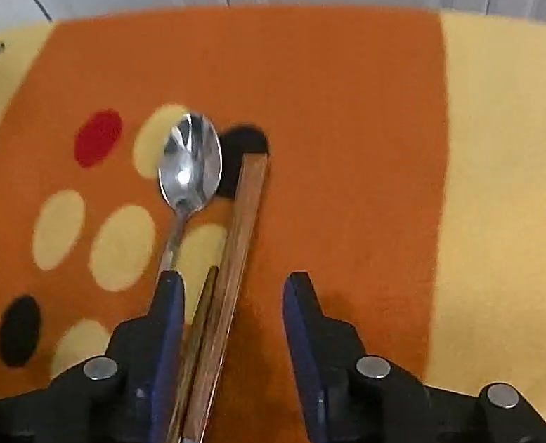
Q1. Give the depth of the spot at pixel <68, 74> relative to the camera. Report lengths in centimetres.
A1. About 24.3cm.

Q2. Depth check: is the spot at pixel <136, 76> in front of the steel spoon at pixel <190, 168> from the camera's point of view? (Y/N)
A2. N.

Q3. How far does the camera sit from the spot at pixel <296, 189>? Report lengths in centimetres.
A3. About 18.0cm.

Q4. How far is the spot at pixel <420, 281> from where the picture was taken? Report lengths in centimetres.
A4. About 15.5cm.

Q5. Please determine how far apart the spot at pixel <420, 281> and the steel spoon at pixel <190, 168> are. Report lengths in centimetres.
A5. About 10.4cm.

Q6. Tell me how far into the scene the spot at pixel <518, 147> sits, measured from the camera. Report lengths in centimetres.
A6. About 16.8cm.

